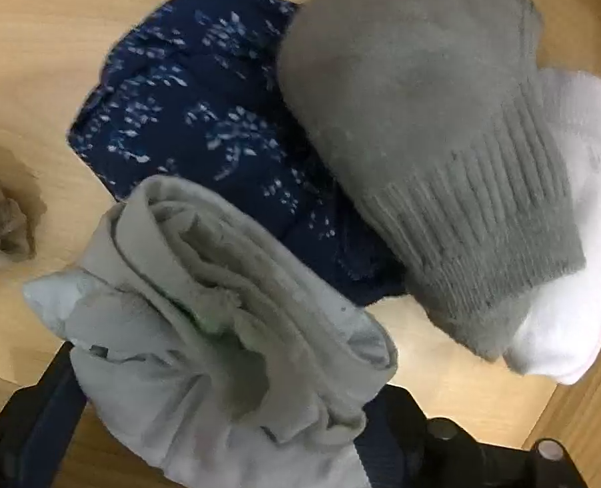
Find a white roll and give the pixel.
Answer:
(581, 215)

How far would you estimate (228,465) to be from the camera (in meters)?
0.089

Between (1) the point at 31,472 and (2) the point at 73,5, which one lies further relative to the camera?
(2) the point at 73,5

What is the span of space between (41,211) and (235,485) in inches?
3.76

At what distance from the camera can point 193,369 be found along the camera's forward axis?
0.086 m

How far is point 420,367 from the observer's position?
0.474 feet

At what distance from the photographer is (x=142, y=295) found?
84mm

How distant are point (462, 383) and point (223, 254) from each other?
0.391ft

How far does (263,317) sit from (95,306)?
3.8cm

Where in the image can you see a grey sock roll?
(435, 121)

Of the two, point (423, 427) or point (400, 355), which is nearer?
point (423, 427)

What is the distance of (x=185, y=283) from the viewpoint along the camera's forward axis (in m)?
0.082

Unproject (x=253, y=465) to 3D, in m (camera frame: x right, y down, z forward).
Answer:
(-0.009, 0.054, 0.090)

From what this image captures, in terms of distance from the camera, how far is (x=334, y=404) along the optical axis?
3.42 inches

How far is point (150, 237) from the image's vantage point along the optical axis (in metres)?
0.082

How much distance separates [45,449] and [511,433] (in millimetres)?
202

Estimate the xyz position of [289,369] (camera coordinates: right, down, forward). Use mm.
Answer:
(-2, 26, 83)

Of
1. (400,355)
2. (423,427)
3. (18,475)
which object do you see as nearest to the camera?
(18,475)

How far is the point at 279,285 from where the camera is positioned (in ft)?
0.284
